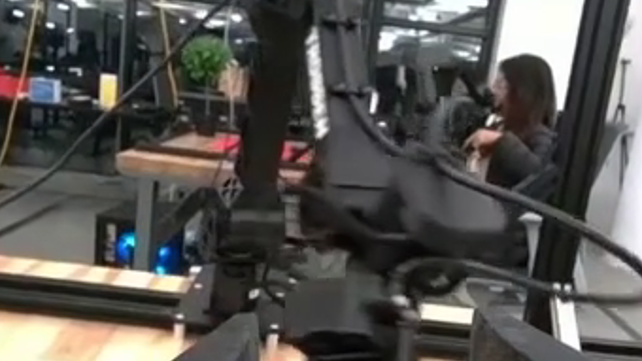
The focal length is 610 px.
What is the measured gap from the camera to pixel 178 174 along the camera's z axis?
1.98 metres

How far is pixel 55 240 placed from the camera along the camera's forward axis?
3377mm

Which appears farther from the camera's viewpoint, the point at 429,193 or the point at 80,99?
the point at 80,99

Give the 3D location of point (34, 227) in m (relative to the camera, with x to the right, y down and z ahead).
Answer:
(-1.704, 0.283, 3.576)

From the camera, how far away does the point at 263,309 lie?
0.71 metres

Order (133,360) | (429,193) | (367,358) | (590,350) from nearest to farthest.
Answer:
(367,358), (429,193), (133,360), (590,350)

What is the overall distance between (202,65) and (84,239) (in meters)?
1.34

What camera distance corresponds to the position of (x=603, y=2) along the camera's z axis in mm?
653

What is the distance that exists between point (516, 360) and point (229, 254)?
2.029 feet

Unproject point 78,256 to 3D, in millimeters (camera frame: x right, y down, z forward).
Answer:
(-1281, 400, 3166)

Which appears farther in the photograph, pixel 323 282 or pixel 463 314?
pixel 463 314

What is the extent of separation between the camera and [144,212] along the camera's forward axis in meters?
2.01

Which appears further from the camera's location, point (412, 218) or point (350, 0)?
point (350, 0)

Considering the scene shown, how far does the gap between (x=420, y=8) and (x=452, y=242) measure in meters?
5.10

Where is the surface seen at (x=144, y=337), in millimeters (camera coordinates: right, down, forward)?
(-200, 177, 673)

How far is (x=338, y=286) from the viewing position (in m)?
0.34

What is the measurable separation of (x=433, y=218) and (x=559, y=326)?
412 millimetres

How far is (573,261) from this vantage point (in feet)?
2.34

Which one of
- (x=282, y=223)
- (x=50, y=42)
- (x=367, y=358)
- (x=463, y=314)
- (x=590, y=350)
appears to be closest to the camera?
(x=367, y=358)

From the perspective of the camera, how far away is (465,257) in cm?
35.2

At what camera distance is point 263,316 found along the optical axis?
706 millimetres

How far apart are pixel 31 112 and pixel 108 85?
0.63m

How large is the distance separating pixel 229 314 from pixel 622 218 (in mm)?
4685
